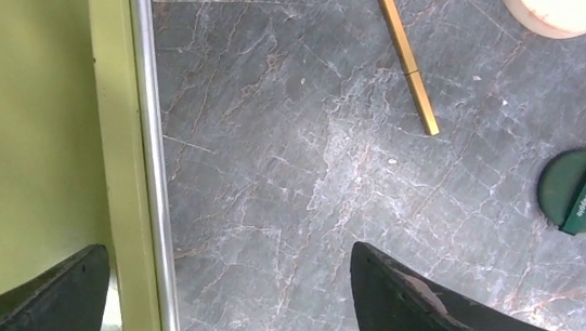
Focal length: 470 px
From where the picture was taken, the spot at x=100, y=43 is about 13.8 cm away.
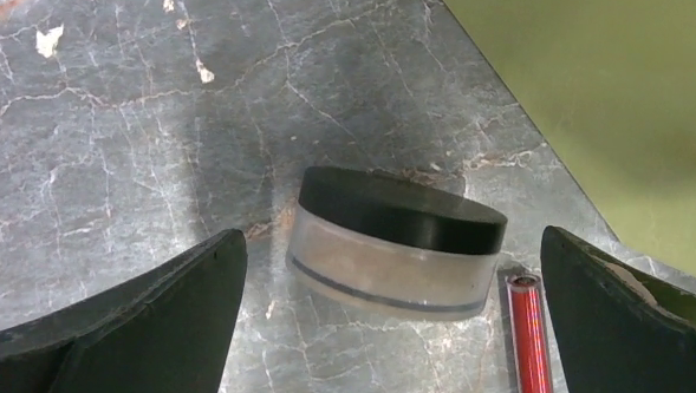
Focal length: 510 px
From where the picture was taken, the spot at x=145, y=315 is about 9.2 cm away.
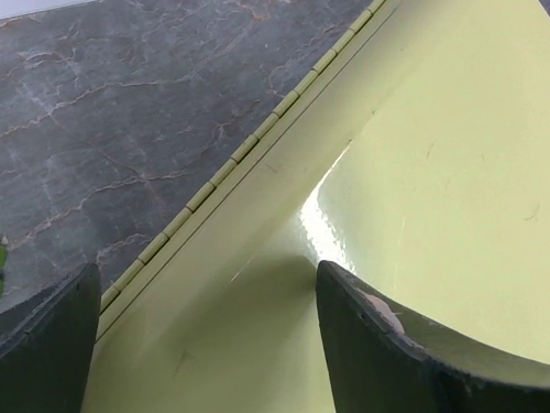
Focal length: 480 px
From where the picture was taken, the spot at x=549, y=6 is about 47.6 cm away.
